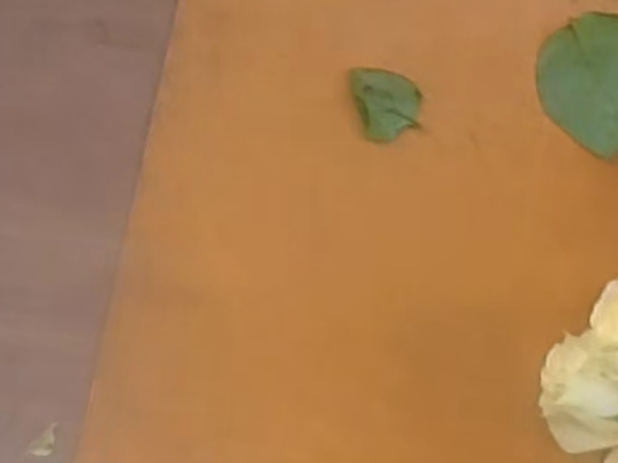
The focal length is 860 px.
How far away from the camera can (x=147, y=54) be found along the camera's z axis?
1.065 feet

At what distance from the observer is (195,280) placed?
1.106ft

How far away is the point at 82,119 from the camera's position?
12.94 inches

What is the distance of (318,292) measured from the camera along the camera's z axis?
1.125ft

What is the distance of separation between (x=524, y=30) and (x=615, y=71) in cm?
3.8

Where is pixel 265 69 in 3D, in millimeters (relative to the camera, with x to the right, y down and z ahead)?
(-17, -62, 328)

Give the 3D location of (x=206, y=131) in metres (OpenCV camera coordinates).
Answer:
(-0.039, -0.038, 0.329)

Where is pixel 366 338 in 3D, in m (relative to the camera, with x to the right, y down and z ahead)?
(0.023, 0.043, 0.346)

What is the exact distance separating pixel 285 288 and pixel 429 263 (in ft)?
0.19

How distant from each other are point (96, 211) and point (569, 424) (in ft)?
0.66

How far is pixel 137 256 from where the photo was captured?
33.5cm

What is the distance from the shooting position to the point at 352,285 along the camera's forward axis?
1.129 feet

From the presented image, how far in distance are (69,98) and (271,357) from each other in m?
0.13

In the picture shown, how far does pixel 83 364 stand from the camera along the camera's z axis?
339 mm

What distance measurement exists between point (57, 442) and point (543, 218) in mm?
215

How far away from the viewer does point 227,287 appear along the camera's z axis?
1.112 ft

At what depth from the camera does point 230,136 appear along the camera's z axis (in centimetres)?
33.0

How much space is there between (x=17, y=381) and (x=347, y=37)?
7.43 inches
